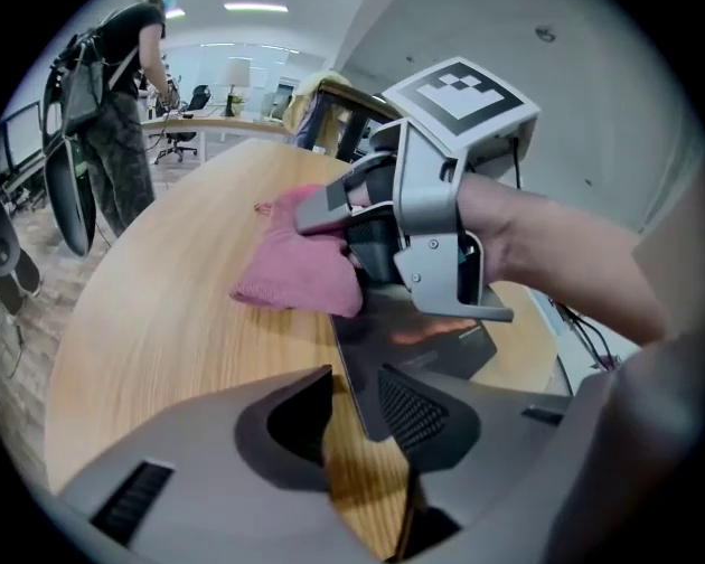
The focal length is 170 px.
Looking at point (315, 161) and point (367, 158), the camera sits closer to point (367, 158).
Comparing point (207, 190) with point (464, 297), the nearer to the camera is point (464, 297).
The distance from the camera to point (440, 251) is 10.1 cm.
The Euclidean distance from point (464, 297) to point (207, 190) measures 31.6 cm.
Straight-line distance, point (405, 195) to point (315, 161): 43.7 cm.
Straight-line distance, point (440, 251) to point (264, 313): 12.8 cm.
